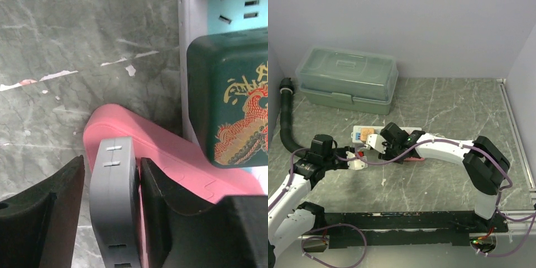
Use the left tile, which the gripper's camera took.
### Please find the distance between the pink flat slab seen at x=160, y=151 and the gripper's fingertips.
3.0 cm.

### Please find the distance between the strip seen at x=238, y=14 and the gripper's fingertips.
11.4 cm.

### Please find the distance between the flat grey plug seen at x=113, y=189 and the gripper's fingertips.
4.0 cm.

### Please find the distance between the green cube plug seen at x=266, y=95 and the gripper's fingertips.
8.9 cm.

